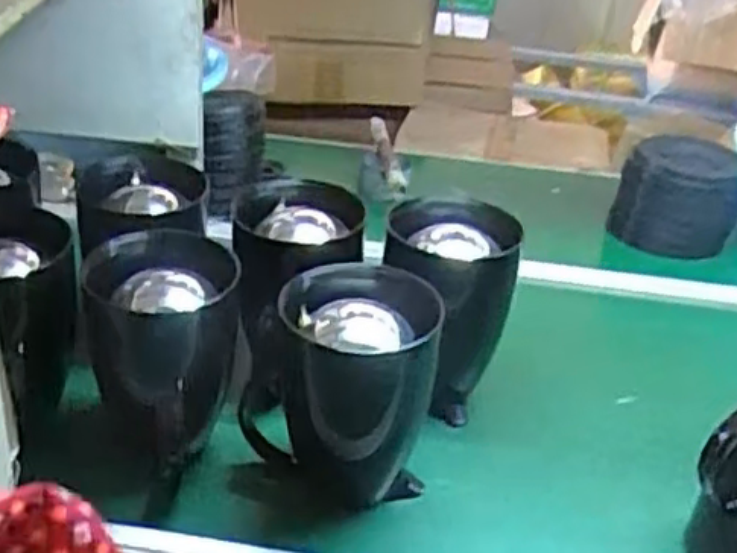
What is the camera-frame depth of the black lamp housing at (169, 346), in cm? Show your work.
Edges: (159, 229), (161, 463)
True size across the line of sight ≈ 20.4 cm
Apparent size = √((161 - 159)² + (463 - 229)²) = 234 px
Focal length ≈ 900 px
Distance = focal length · true size / apparent size = 900 · 20.4 / 234 = 78.5 cm
